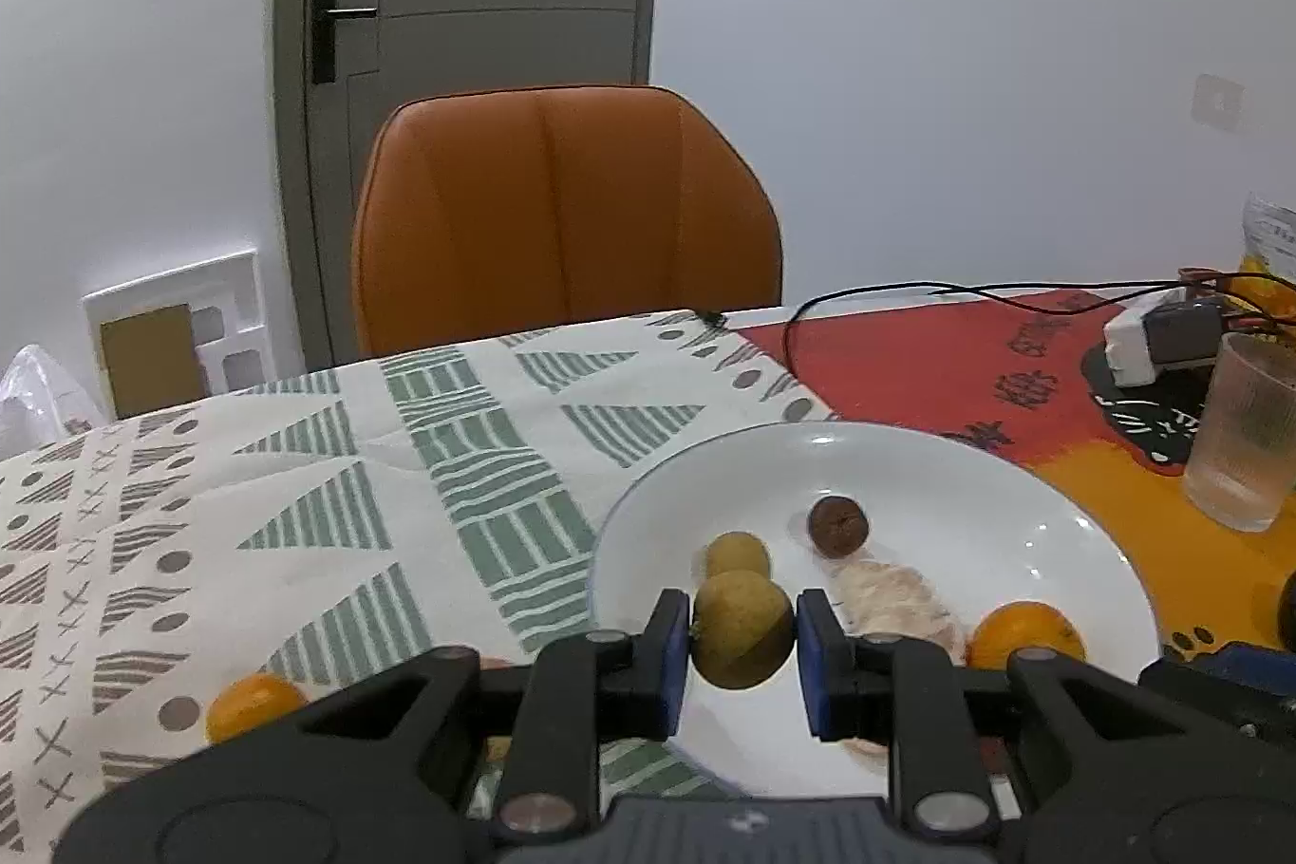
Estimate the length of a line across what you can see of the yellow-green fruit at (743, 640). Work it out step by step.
Physical size ≈ 2.4 cm
Edges: (743, 571), (743, 687)
Apparent size = 687 - 571 = 116 px
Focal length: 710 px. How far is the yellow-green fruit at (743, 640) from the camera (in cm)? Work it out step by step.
Distance = focal length * physical size / apparent size = 710 * 2.4 / 116 = 14.7 cm
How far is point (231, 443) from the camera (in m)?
0.320
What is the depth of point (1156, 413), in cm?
47.1
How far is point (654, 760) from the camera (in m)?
0.206
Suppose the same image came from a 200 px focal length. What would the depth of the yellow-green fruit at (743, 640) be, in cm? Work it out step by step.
Distance = focal length * physical size / apparent size = 200 * 2.4 / 116 = 4.1 cm
